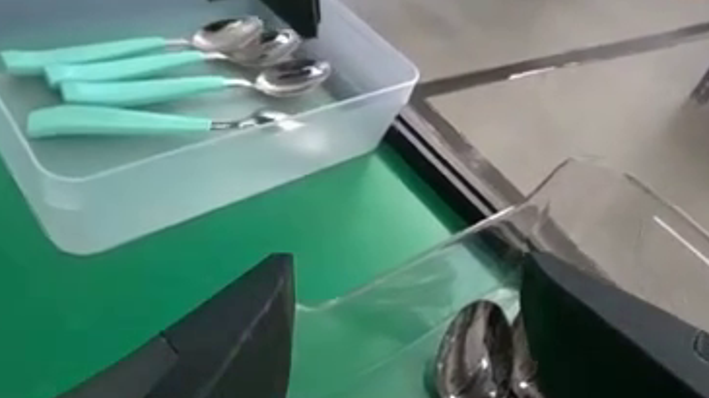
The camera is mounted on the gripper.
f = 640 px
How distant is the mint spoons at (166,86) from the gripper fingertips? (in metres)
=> roughly 0.367 meters
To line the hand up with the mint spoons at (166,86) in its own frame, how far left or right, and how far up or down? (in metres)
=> 0.147 meters to the left / 0.037 meters down
